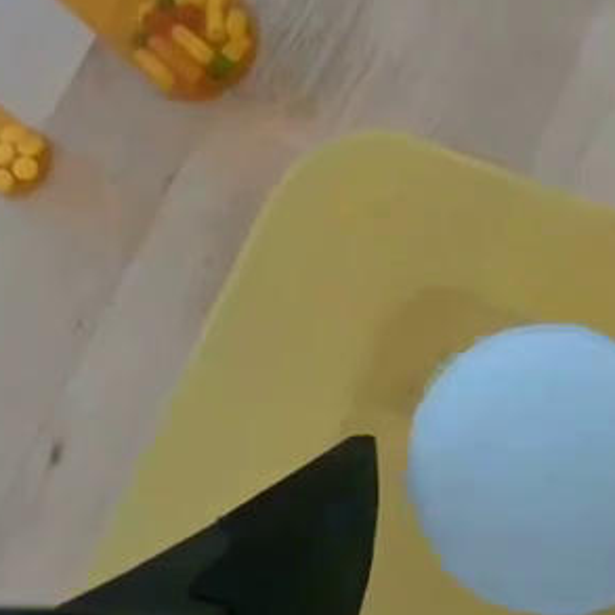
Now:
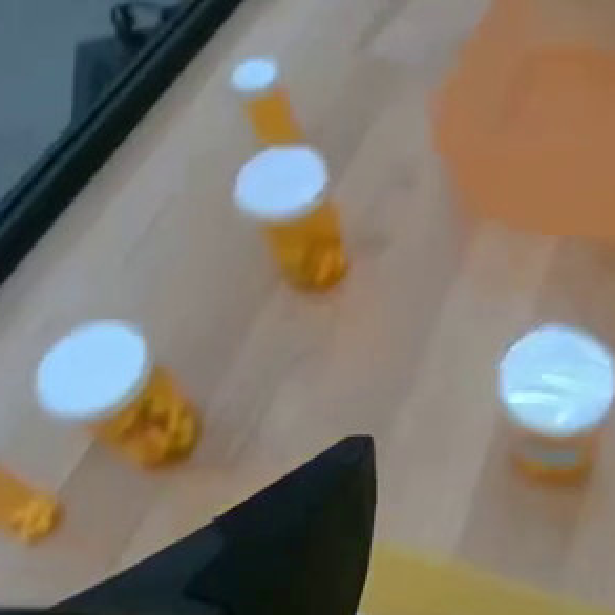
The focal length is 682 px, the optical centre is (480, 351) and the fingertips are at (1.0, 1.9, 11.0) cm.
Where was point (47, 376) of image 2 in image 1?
out of view
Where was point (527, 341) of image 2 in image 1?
out of view
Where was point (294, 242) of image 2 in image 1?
out of view
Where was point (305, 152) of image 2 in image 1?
out of view
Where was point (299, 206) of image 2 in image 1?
out of view
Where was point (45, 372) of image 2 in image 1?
out of view
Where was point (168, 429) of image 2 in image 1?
[206, 31]
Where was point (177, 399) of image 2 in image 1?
out of view
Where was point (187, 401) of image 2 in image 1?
out of view
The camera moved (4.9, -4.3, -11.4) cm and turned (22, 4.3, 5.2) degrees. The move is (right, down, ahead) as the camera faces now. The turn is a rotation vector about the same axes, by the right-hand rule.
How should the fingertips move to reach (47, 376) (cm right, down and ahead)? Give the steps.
Match in image 1: out of view, so can't triangulate
Depth by eye ≈ 27.1 cm
Right of the camera ≈ -17.4 cm
Down from the camera ≈ 1.0 cm
From the fingertips = (right, down, depth) - fingertips = (-17.4, 1.0, 27.1) - (1.0, 1.9, 11.0) = (-18.4, -0.9, 16.1) cm
Is that point where the fingertips would close? no
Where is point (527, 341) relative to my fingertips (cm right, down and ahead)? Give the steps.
Match in image 1: out of view, so can't triangulate
Depth by eye ≈ 26.7 cm
Right of the camera = (x - centre x) * depth / focal length = (527 - 480) * 26.7 / 682 = 1.8 cm
Down from the camera = (y - centre y) * depth / focal length = (341 - 351) * 26.7 / 682 = -0.4 cm
From the fingertips = (right, down, depth) - fingertips = (1.8, -0.4, 26.7) - (1.0, 1.9, 11.0) = (0.8, -2.3, 15.7) cm
Is that point where the fingertips would close? no
